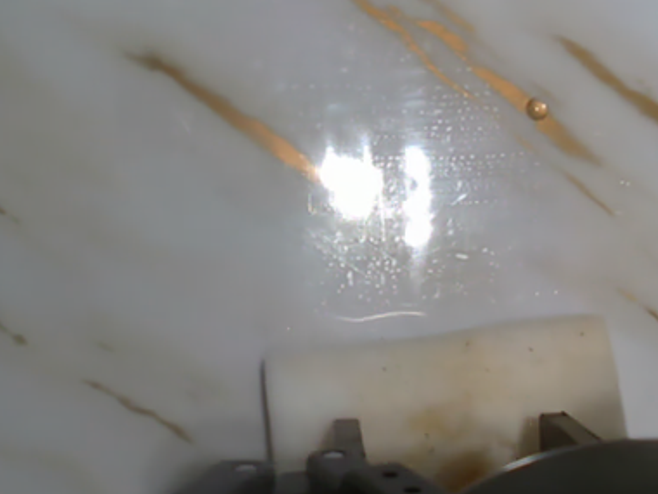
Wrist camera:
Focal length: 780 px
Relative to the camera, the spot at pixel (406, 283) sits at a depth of 251 millimetres.
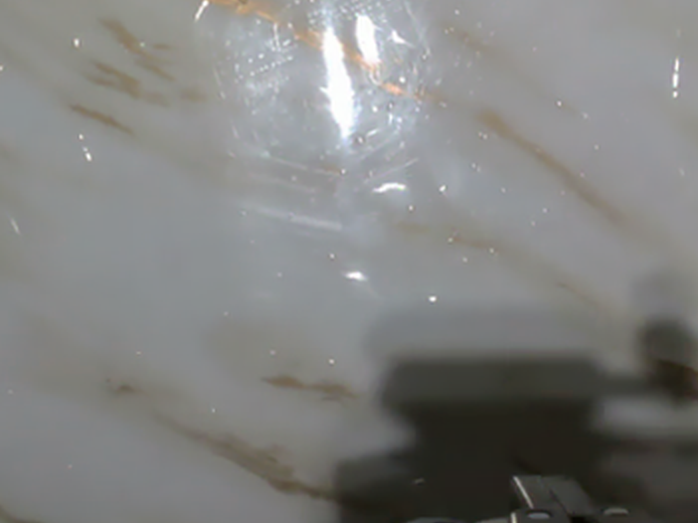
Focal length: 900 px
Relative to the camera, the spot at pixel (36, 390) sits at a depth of 429 millimetres.
